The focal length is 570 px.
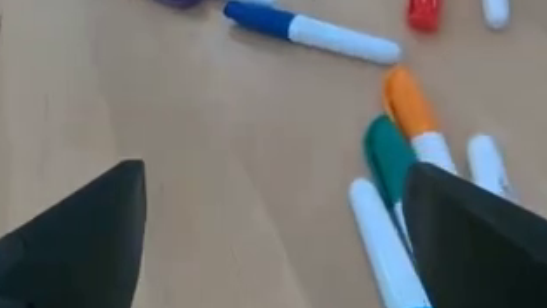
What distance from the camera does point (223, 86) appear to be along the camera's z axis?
9.96 inches

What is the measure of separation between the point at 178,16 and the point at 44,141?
0.316ft

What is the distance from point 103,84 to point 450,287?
0.209 meters

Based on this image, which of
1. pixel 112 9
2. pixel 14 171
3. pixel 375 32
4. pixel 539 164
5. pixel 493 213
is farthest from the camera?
pixel 112 9

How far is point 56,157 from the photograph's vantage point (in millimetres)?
237

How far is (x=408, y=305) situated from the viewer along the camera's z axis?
0.171 meters

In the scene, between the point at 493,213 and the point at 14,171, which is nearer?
the point at 493,213

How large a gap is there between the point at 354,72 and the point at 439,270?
16.1 cm

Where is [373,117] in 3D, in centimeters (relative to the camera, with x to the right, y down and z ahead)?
(3.9, -1.5, 23.1)

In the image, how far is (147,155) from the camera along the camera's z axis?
0.232 m

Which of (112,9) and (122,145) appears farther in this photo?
(112,9)

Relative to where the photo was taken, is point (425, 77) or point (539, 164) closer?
point (539, 164)

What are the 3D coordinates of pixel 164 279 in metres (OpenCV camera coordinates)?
(-0.038, 0.043, 0.196)

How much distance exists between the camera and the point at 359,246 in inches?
7.71

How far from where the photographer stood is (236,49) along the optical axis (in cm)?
26.8

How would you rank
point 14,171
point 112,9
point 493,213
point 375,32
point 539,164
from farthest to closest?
point 112,9
point 375,32
point 14,171
point 539,164
point 493,213

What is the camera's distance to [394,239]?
7.36 inches

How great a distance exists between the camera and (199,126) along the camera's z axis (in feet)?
0.785

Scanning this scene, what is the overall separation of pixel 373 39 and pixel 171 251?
0.124 metres

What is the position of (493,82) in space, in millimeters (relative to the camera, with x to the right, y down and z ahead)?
(89, -29, 235)

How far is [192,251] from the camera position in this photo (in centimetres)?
20.2

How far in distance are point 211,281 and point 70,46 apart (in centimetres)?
16.0

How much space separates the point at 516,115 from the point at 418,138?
44 millimetres
